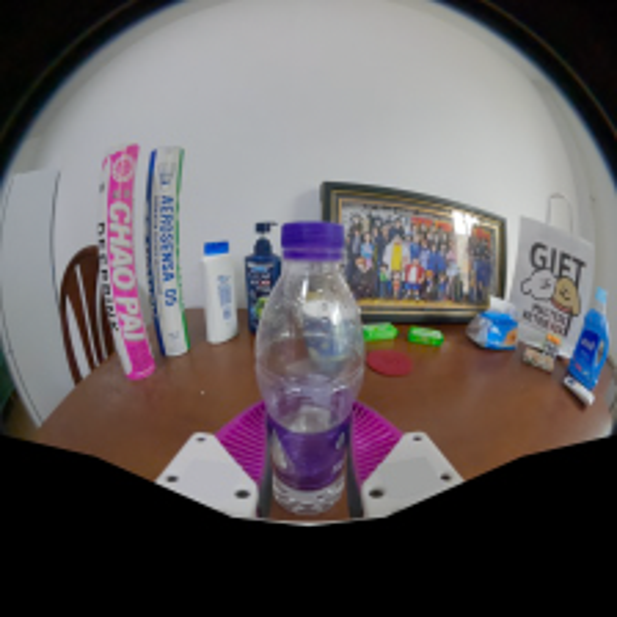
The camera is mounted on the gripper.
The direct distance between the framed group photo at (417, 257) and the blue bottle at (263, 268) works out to 0.39 metres.
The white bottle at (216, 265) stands 0.19 metres high.
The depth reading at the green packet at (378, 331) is 0.51 metres.
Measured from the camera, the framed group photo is 0.57 metres away.
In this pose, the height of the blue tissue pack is 0.09 metres.
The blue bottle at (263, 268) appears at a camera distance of 0.46 metres.
